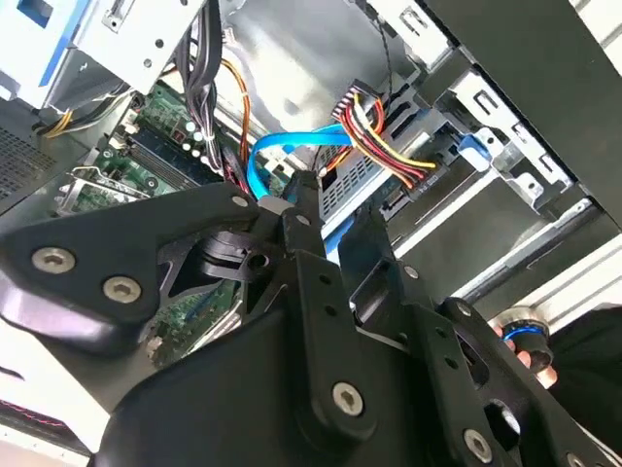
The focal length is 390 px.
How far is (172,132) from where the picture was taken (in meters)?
0.33

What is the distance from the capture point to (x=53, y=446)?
0.29 m

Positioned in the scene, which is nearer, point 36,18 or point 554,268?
point 36,18

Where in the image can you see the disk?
[384,137]

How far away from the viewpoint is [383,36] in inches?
11.53

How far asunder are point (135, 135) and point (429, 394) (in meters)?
0.31

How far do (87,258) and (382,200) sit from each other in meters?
0.17

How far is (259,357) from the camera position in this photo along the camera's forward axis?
2.77 inches

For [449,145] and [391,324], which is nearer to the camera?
[391,324]

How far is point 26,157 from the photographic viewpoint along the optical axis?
300mm

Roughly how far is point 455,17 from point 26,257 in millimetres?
154

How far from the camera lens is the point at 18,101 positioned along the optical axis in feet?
1.05

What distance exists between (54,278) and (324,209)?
0.19 metres

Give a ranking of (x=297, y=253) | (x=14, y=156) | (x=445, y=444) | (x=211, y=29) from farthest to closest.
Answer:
(x=14, y=156) > (x=211, y=29) > (x=297, y=253) > (x=445, y=444)

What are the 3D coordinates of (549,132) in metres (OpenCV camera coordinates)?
(0.104, -0.043, 0.166)

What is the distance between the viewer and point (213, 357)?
0.217 feet

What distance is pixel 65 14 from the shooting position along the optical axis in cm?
14.5

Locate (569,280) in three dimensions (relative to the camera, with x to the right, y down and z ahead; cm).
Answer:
(29.5, 5.5, 43.3)
